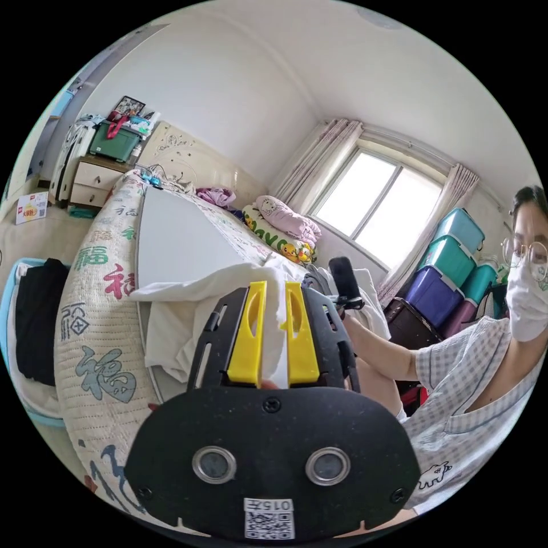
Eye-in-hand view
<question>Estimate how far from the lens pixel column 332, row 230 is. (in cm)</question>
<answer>Pixel column 332, row 230 sits about 212.1 cm away.</answer>
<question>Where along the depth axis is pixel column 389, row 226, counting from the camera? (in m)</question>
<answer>1.735 m from the camera.</answer>
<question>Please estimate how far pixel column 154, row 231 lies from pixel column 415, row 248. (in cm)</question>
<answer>200.6 cm or so.</answer>
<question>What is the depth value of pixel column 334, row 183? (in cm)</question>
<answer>About 217.7 cm.</answer>
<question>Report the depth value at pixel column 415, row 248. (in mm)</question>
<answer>1234 mm or so.</answer>
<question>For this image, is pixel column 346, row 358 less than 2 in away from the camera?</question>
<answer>No.</answer>
